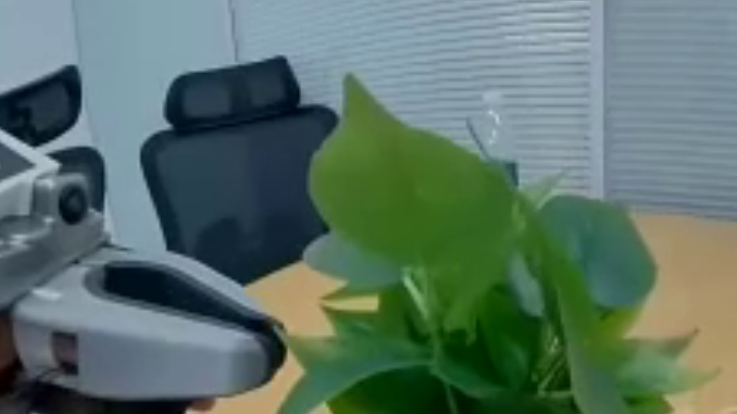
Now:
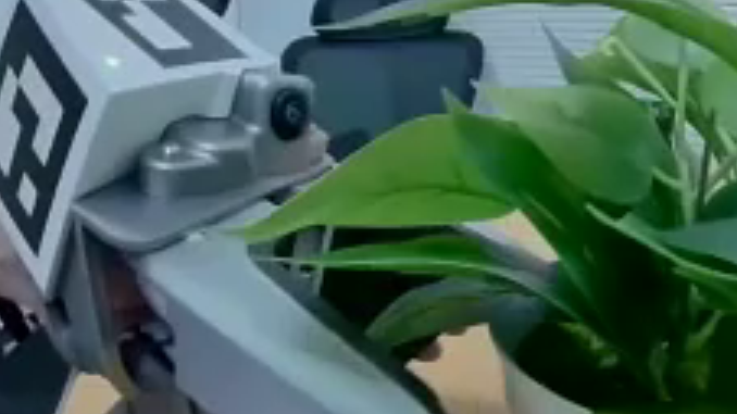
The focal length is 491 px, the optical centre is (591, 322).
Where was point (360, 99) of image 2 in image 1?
[220, 183]
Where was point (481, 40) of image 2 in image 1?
[332, 109]
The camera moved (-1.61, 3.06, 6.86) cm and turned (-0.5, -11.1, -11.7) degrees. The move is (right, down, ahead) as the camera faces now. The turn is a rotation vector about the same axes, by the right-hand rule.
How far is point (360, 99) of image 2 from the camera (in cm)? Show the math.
In image 1: (220, 183)
Lens distortion: too large to triangulate
Depth ≈ 114.1 cm
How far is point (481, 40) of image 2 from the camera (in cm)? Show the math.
In image 1: (332, 109)
Lens distortion: too large to triangulate
Depth ≈ 117.4 cm
